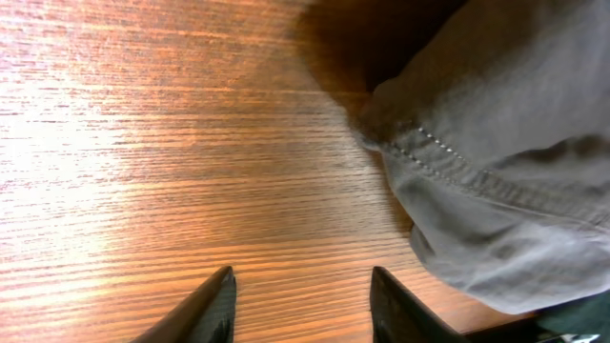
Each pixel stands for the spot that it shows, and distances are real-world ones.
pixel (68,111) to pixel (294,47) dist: 62 mm
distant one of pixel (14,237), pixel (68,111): pixel (14,237)
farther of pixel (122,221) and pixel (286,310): pixel (286,310)
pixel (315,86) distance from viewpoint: 94 mm
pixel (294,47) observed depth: 85 mm
